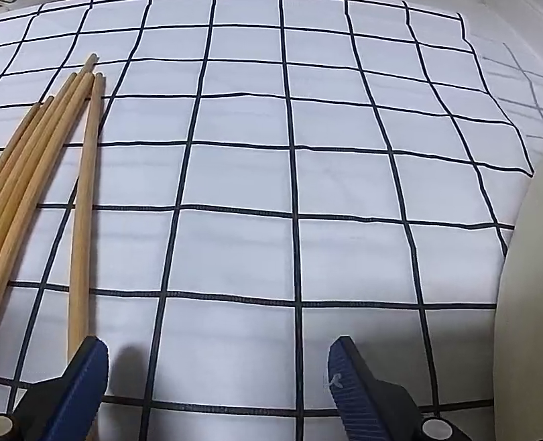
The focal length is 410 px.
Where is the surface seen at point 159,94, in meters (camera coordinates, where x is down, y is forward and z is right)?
(-0.069, 0.208, -0.059)

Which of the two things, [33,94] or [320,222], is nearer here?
[320,222]

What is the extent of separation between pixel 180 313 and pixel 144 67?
0.159 meters

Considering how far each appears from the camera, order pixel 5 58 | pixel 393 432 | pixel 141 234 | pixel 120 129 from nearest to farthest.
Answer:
pixel 393 432
pixel 141 234
pixel 120 129
pixel 5 58

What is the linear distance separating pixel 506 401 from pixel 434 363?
31mm

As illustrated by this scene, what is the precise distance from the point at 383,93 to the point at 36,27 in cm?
24.9

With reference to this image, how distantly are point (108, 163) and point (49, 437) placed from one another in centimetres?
13.4

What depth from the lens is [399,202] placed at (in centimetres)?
17.3

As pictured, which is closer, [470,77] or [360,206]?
[360,206]

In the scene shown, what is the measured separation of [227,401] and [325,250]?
67 mm

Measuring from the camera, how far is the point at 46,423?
0.218ft

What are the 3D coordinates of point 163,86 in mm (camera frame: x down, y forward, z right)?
(-74, 213, -57)

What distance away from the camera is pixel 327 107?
8.25 inches

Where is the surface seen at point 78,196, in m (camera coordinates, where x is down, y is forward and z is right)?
(-0.011, 0.158, -0.079)

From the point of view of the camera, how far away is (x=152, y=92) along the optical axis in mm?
209

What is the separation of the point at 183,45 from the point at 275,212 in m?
0.144

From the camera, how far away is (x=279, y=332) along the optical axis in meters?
0.133

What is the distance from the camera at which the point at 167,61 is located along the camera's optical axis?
22.9 cm

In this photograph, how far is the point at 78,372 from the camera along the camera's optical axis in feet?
0.284

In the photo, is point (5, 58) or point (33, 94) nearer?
point (33, 94)

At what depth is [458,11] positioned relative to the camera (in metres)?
0.355

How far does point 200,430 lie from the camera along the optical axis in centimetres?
11.0

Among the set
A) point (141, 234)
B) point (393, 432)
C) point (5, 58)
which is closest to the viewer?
point (393, 432)
